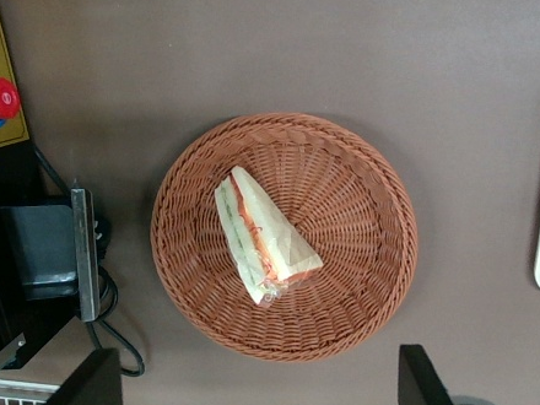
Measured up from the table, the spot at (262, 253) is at 4.4 in.
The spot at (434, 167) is 0.0 in above the table.
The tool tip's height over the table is 15.6 in.
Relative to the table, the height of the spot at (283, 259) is 4.7 in.
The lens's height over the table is 21.1 in.
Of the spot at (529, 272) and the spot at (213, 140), the spot at (213, 140) is higher.
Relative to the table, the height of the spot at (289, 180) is 0.7 in.
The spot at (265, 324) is 1.0 in above the table.
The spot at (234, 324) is 1.4 in above the table.
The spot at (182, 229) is 1.1 in above the table.
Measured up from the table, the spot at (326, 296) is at 0.6 in.
